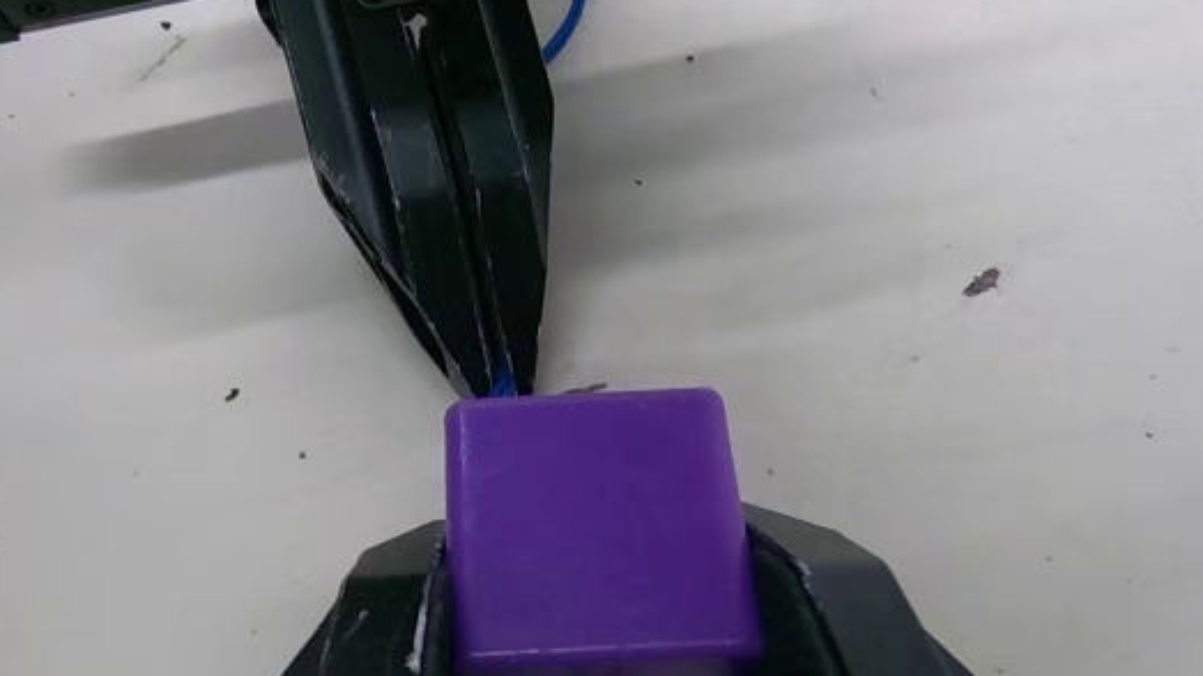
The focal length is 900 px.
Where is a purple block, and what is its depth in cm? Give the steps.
Location: (596, 534)
Endpoints: (454, 578), (746, 562)
Apparent size = √((746 − 454)² + (578 − 562)²) = 292 px
Physical size ≈ 2.6 cm
Depth = focal length × physical size / apparent size = 900 × 2.6 / 292 = 8.0 cm
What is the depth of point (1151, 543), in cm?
10.3
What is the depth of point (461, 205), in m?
0.110
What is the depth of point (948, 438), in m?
0.112
